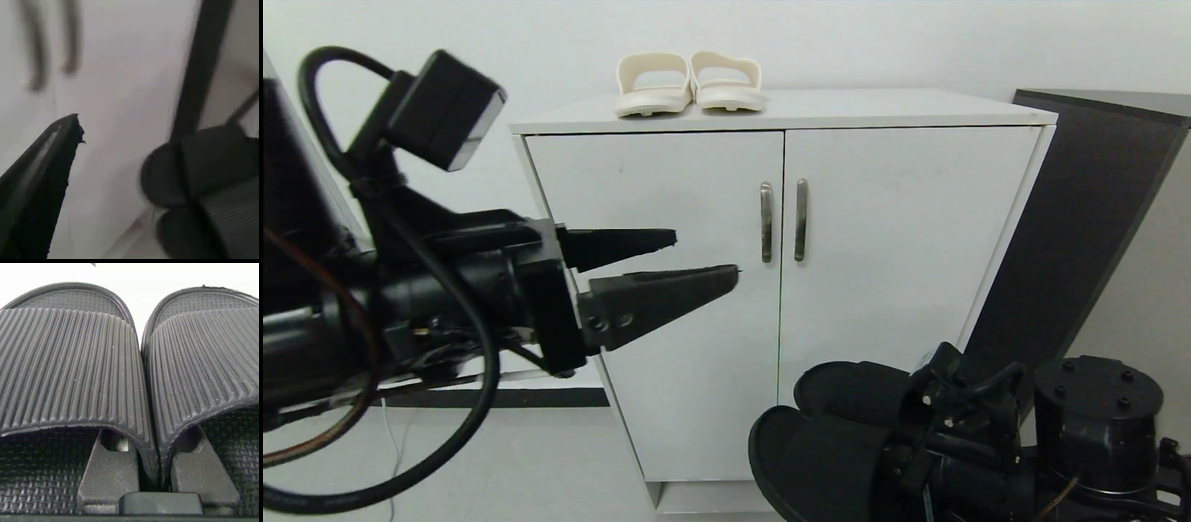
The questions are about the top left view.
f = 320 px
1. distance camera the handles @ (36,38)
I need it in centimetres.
24.3
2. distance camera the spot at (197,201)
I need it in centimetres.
33.3
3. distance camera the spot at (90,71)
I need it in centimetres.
30.7
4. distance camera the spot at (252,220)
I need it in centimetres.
30.6
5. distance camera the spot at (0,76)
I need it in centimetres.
23.2
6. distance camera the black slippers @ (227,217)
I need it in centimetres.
31.2
